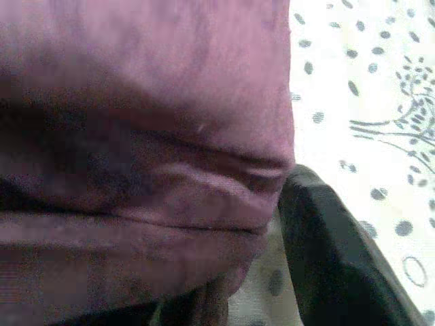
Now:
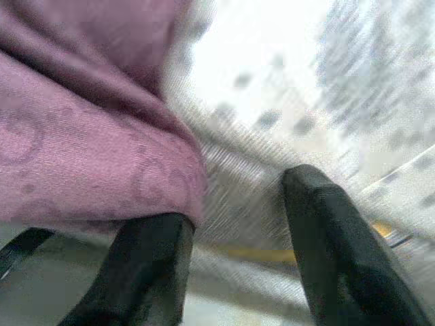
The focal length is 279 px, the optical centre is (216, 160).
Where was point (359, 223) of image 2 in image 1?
on the gripper
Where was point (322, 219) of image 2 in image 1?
on the gripper
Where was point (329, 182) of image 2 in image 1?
on the gripper
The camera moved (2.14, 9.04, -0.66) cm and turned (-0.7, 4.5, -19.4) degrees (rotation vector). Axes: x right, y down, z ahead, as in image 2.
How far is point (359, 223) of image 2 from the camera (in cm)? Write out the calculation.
In image 1: it moves with the camera, so can't triangulate
Depth ≈ 6.4 cm
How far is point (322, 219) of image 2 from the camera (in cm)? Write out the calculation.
In image 1: it moves with the camera, so can't triangulate
Depth ≈ 6.5 cm
